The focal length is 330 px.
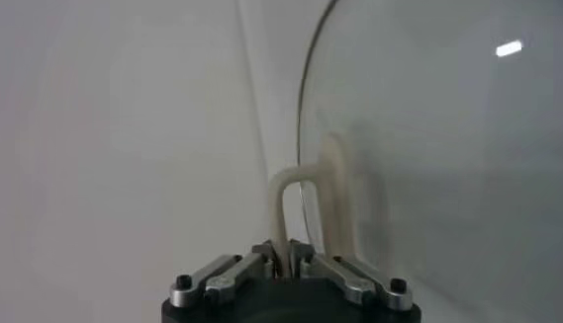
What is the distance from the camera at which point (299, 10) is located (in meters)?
0.30

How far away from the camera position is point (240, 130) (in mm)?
527

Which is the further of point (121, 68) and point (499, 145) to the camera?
point (121, 68)

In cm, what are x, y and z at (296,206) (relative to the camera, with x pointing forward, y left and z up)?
(42.3, -1.9, -5.9)

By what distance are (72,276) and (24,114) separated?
25.5cm

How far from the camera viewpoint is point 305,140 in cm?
31.6

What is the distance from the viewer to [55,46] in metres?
0.47

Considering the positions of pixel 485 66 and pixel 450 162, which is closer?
pixel 485 66

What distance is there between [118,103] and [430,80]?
1.529ft

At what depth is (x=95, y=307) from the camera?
1.610 ft

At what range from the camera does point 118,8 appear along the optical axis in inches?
19.27

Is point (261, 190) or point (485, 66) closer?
point (485, 66)

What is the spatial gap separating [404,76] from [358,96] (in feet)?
0.15

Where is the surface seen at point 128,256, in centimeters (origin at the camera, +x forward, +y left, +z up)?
(49.9, 24.2, -15.0)

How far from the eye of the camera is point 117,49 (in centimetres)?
49.0

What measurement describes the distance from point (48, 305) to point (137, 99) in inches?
13.63

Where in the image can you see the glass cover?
(446,161)

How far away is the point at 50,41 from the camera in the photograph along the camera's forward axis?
0.47 metres
